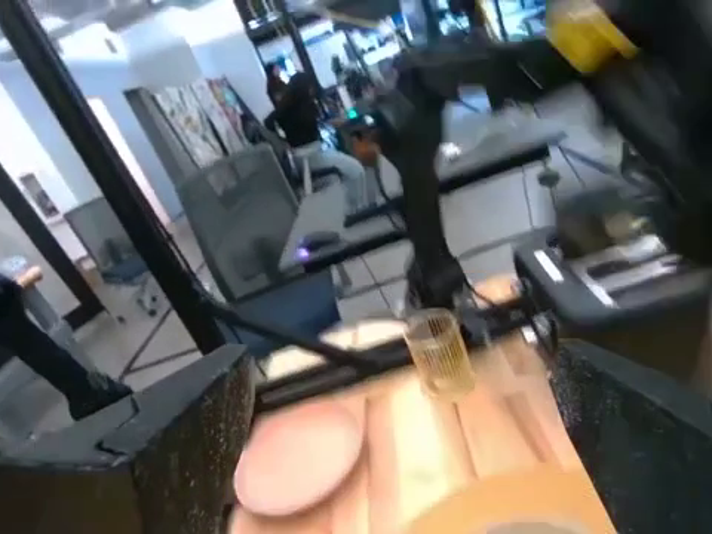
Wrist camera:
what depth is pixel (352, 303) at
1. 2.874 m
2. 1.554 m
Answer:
1
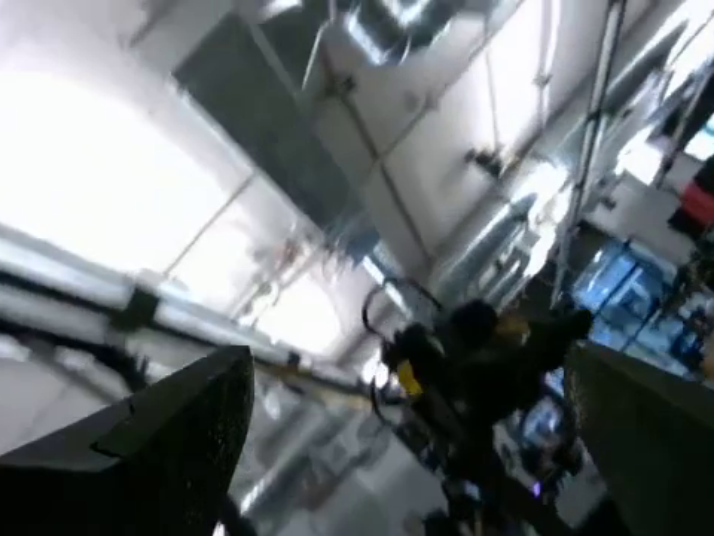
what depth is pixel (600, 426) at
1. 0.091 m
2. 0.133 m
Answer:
1
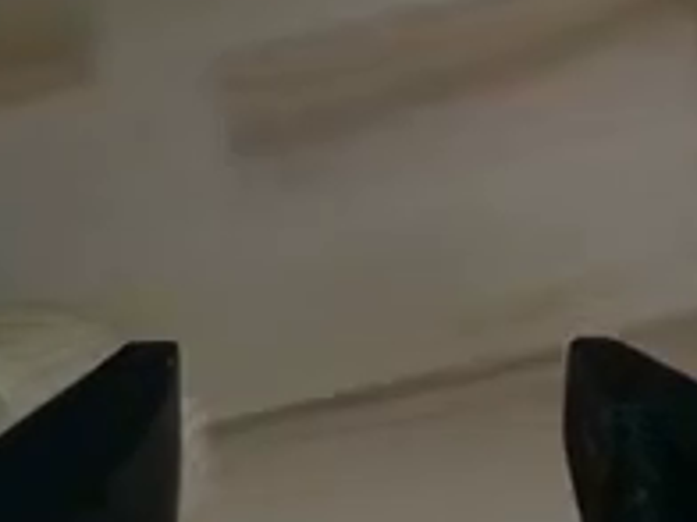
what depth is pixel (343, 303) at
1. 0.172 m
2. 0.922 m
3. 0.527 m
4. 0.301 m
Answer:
4
